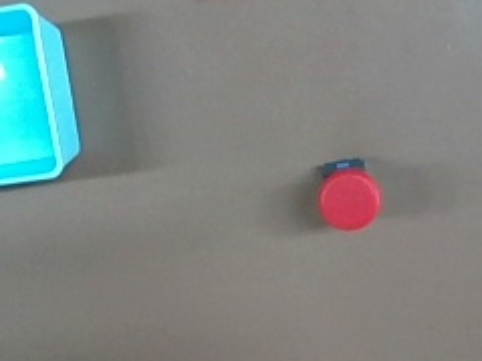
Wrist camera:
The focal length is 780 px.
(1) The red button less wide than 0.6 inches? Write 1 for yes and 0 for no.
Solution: 0
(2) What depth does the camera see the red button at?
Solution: 19.1 inches
